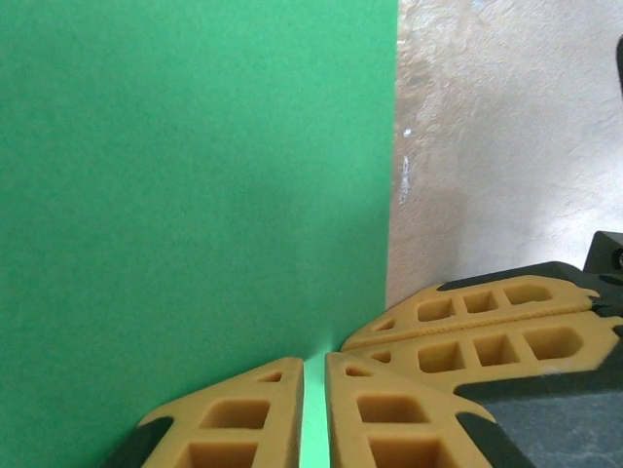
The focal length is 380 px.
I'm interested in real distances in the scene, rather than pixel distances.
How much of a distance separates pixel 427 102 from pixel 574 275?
0.063 metres

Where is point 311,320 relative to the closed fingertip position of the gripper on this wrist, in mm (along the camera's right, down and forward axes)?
(0, -12, 0)

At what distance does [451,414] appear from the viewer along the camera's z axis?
6.2 centimetres

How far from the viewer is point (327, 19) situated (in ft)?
0.235

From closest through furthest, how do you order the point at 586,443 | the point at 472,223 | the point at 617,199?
the point at 586,443 → the point at 472,223 → the point at 617,199

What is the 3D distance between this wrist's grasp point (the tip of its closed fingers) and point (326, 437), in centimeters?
3.0

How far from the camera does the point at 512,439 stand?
7.2cm

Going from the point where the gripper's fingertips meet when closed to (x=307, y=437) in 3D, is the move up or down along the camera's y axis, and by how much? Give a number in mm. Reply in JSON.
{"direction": "down", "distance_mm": 23}

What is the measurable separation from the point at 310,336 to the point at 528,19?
0.109 meters

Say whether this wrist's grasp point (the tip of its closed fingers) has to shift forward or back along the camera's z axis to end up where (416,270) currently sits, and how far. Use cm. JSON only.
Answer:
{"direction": "forward", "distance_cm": 2.2}

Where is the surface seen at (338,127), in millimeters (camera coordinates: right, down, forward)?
(7, -22, 81)

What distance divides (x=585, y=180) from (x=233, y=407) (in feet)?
0.587

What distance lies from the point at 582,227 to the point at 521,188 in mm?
75

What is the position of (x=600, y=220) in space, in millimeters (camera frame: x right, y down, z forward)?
(153, -6, 196)

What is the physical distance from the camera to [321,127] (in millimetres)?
78

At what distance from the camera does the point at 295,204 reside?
0.080 meters

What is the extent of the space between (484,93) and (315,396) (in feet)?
0.320

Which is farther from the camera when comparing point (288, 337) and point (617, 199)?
point (617, 199)

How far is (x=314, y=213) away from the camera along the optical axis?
0.084 metres

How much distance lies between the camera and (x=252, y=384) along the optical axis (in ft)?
0.246

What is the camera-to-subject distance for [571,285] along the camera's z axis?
0.097 m

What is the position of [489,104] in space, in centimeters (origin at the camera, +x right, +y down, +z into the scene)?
(5.3, -3.7, 11.0)

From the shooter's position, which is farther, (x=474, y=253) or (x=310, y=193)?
(x=474, y=253)

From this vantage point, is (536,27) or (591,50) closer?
(536,27)

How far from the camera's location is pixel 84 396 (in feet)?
0.199

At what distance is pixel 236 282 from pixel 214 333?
0.011 meters

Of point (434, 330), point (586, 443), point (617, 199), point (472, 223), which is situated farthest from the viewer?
point (617, 199)
